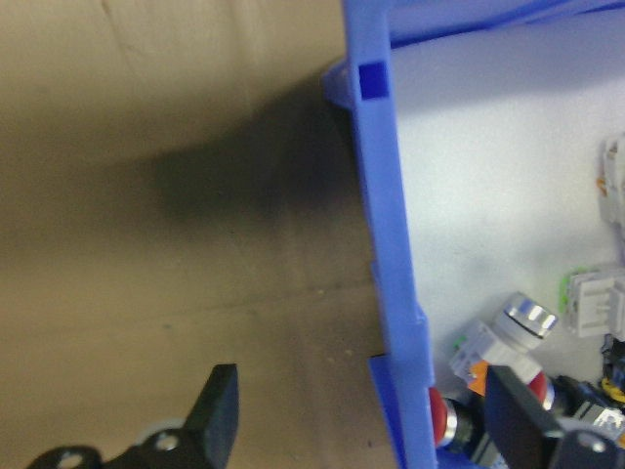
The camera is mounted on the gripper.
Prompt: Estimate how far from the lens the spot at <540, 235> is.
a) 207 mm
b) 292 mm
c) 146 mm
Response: b)

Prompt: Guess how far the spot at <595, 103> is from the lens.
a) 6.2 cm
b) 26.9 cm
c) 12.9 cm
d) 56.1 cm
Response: b)

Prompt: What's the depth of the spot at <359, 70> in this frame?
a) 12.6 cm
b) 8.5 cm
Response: a)

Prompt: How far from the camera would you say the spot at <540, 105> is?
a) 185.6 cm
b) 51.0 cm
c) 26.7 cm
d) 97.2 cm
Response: c)

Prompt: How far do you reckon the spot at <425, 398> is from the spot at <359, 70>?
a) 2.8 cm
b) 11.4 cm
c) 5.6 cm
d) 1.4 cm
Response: b)

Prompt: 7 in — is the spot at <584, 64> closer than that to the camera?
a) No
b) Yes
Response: a)

